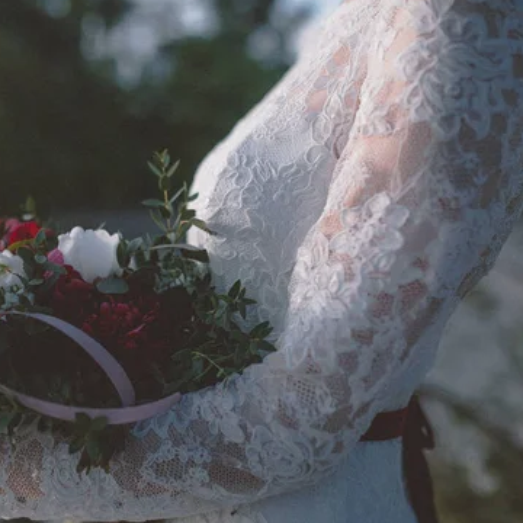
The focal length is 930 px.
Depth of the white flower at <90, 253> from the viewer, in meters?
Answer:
The white flower at <90, 253> sits about 0.81 meters away.
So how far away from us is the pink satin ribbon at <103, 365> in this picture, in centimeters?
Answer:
The depth is 72 centimeters.
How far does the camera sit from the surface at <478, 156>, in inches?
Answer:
I'd estimate 27 inches.
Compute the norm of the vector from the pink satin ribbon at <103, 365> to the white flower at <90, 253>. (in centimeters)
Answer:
The distance is about 12 centimeters.
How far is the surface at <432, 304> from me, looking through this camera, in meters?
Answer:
It's 0.70 meters away.
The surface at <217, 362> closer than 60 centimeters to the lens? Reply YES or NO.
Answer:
NO
